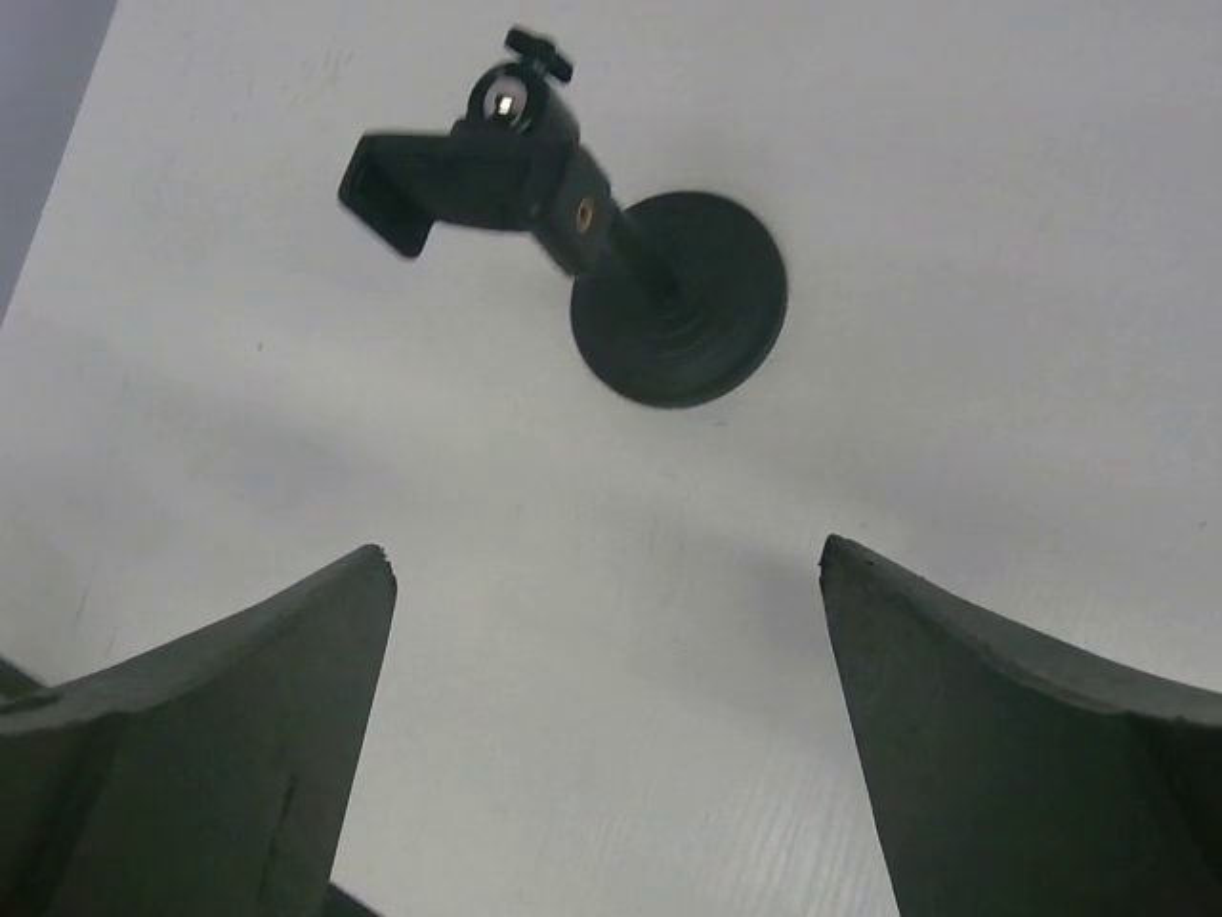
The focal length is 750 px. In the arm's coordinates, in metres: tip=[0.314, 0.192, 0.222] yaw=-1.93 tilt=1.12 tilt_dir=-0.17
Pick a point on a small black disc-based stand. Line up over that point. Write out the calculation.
Small black disc-based stand: at (680, 300)
Going straight down, the gripper lands at: (782, 592)
Offset right in the image ≈ -0.038 m
Offset up in the image ≈ 0.140 m
Image right, in the arm's axes = (cos(yaw), sin(yaw)) = (cos(-1.93), sin(-1.93)) = (-0.352, -0.936)
Image up, in the arm's axes = (-sin(yaw), cos(yaw)) = (0.936, -0.352)
Move = offset right × image right + offset up × image up = -0.038 × (-0.352, -0.936) + 0.140 × (0.936, -0.352) = (0.144, -0.014) m
Target = tip + move = (0.314, 0.192) + (0.144, -0.014) = (0.458, 0.178) m
Length of the move = √(0.144² + (-0.014)²) = 0.145 m
Lined up before moving (within 0.02 m)? 0.145 ≥ 0.02, so no
